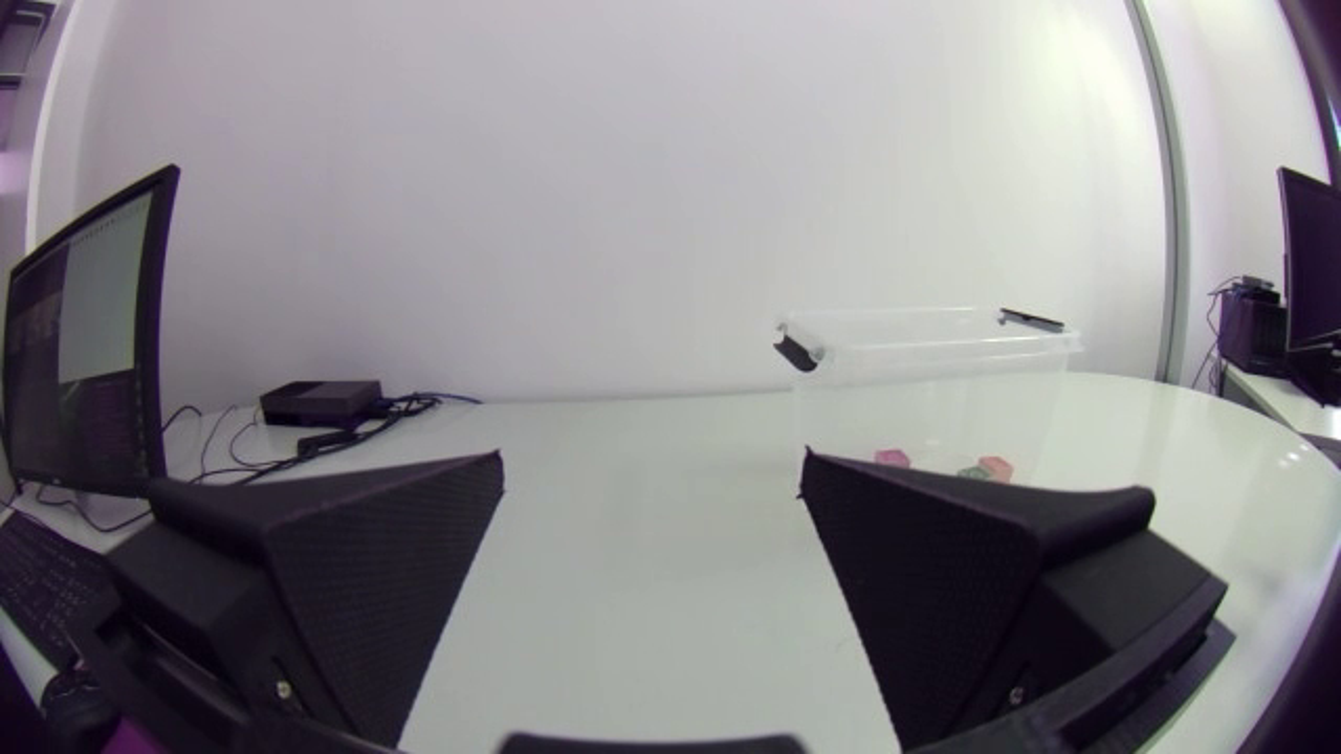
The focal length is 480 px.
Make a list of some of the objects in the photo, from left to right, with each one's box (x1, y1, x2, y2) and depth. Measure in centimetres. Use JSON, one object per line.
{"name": "black router box", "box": [260, 381, 381, 427], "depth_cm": 66.1}
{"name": "clear plastic storage box", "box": [777, 308, 1081, 482], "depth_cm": 32.0}

